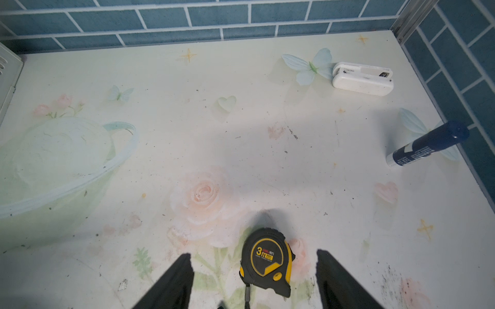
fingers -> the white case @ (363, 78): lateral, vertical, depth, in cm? right 20.3 cm, up 7.1 cm, forward 28.4 cm
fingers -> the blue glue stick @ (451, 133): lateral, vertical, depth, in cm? right 23.6 cm, up 2.3 cm, forward 13.6 cm
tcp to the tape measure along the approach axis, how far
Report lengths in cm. approx. 7.5 cm
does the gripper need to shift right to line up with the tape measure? yes
